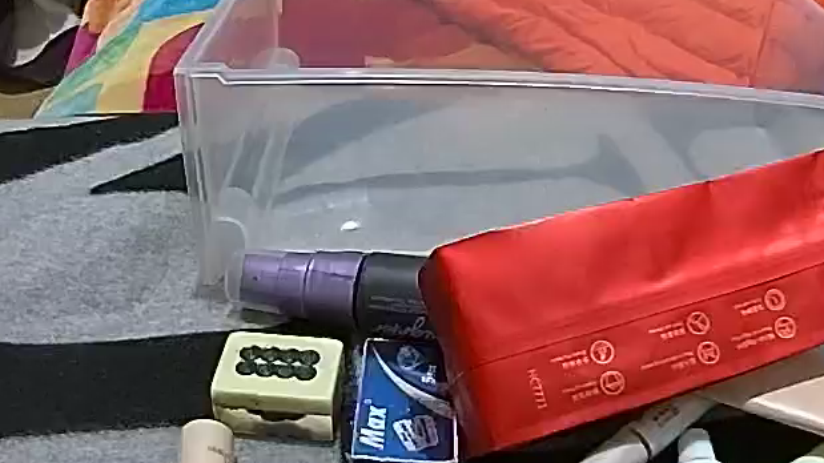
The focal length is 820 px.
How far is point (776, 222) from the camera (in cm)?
22.0
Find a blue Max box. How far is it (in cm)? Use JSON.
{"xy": [406, 430], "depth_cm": 21.0}
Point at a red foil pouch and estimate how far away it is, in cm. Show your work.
Location: (663, 297)
Edge pixels: (632, 198), (693, 390)
Apparent size = √((693 − 632)² + (390 − 198)²) = 201 px
Actual size ≈ 5.3 cm
Distance from the camera = focal length × actual size / apparent size = 820 × 5.3 / 201 = 21.6 cm
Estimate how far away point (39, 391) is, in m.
0.206
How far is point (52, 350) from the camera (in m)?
0.221
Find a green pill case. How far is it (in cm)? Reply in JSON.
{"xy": [277, 383], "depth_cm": 20.7}
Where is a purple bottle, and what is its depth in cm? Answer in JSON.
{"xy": [324, 286], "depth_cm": 24.0}
